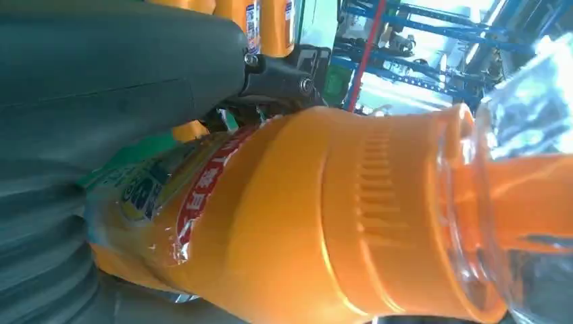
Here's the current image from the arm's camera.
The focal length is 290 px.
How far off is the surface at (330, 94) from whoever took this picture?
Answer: 8.8 feet.
